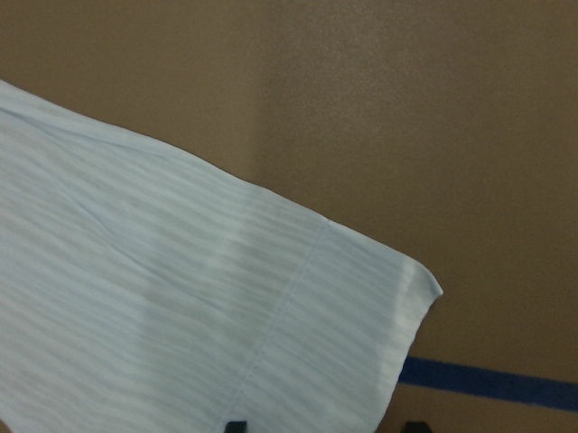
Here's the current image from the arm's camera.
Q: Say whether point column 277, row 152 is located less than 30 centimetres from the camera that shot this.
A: Yes
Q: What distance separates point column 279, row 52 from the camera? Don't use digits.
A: Sixteen centimetres
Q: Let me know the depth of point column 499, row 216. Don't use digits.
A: Fifteen centimetres
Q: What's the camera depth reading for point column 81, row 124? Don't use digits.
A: Sixteen centimetres
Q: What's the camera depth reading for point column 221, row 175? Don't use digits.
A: Sixteen centimetres
